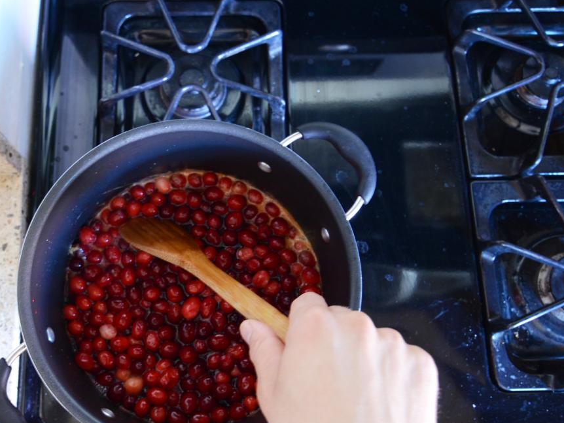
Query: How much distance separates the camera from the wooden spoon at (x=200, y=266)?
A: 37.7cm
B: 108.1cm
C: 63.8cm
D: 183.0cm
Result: C
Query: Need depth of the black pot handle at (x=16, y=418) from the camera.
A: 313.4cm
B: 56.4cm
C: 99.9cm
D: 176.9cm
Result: B
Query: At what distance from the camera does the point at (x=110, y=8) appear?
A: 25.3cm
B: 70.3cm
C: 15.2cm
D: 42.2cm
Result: B
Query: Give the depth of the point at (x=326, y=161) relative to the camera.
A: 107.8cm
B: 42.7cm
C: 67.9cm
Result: C
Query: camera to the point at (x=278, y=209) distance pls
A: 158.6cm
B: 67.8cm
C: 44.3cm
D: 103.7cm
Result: B
